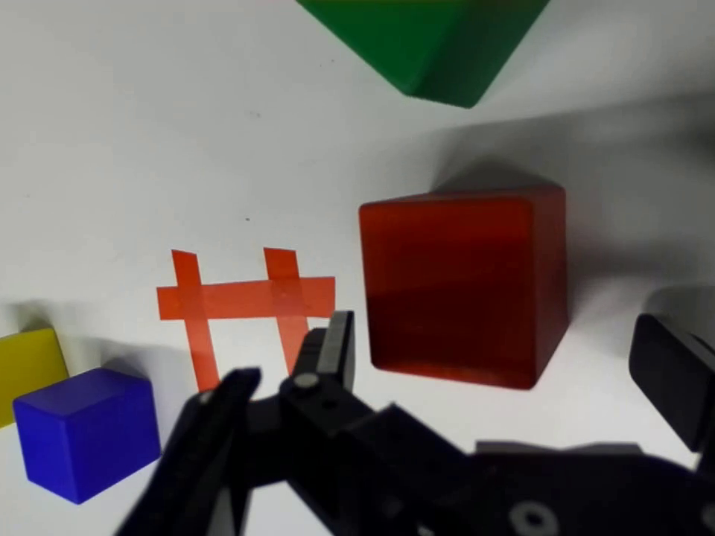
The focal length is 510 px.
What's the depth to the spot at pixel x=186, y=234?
about 26.2 cm
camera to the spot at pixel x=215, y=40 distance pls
about 22.7 cm
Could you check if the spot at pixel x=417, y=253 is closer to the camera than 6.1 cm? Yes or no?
no
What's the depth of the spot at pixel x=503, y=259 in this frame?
about 12.4 cm
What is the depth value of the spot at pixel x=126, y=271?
about 29.6 cm
